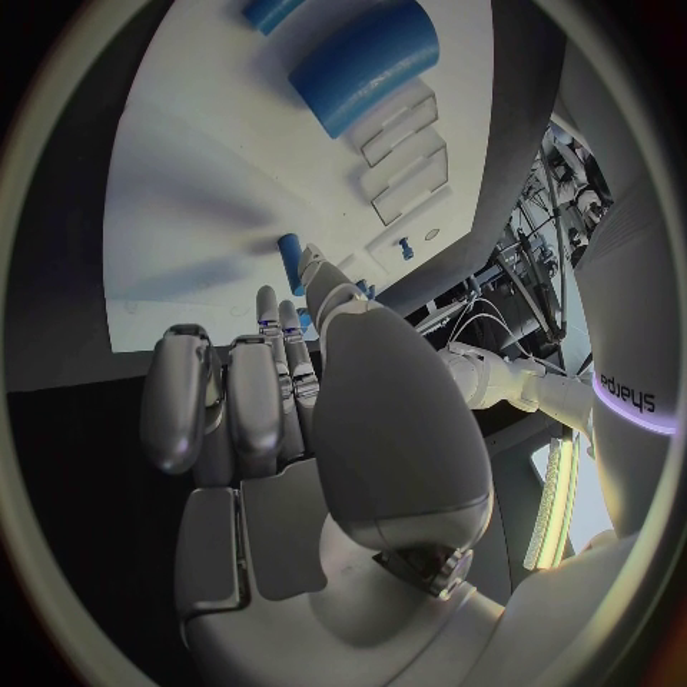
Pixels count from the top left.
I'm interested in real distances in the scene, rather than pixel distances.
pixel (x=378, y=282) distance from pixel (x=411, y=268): 7.1 centimetres.
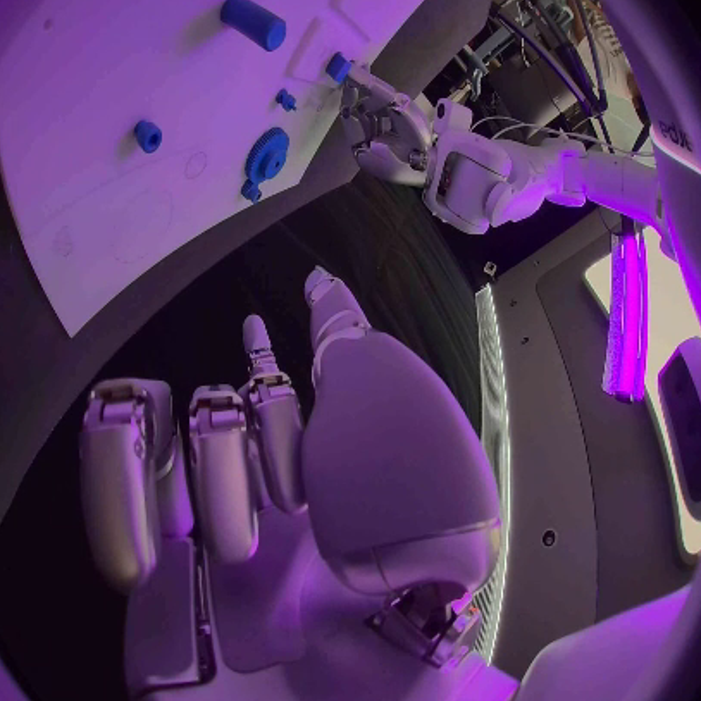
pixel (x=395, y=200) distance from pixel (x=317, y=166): 146.0 centimetres.
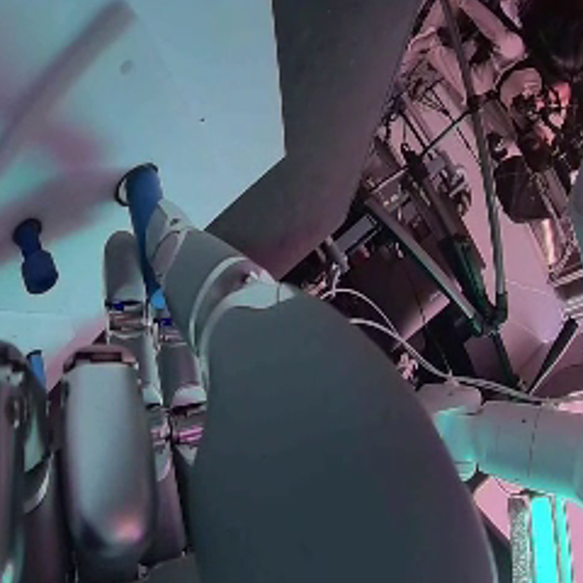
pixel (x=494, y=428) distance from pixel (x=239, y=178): 42.9 centimetres.
